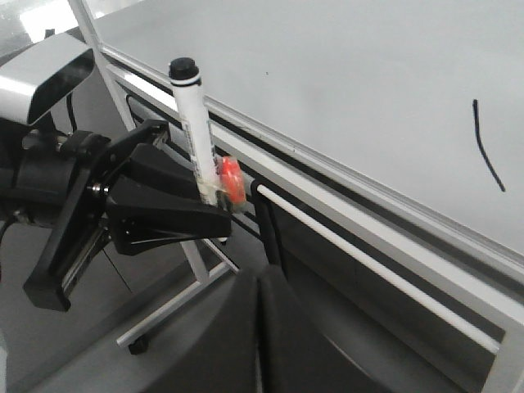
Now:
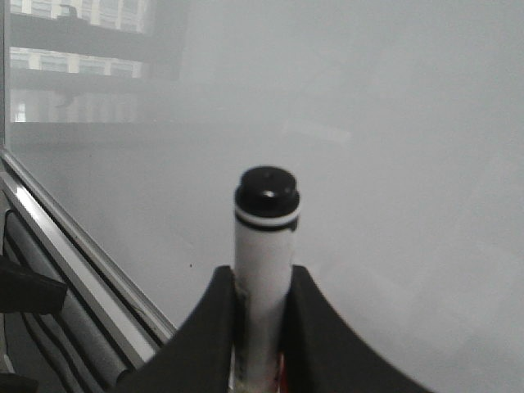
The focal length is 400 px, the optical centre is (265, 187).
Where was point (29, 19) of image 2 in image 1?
out of view
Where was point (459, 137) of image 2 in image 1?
out of view
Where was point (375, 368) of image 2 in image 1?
on the gripper
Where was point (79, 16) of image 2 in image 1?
out of view
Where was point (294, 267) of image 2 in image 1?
on the gripper
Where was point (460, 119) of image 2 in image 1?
out of view
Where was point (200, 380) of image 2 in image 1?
on the gripper
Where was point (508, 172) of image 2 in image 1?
out of view
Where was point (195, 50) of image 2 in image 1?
out of view
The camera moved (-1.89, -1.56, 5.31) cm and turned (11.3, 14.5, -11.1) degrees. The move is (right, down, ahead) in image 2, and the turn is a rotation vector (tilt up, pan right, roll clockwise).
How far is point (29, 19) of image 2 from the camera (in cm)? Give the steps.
Same point in image 1: out of view, so can't triangulate
Depth by eye ≈ 53.4 cm
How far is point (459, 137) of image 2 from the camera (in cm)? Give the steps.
Same point in image 1: out of view, so can't triangulate
Depth by eye ≈ 17.8 cm
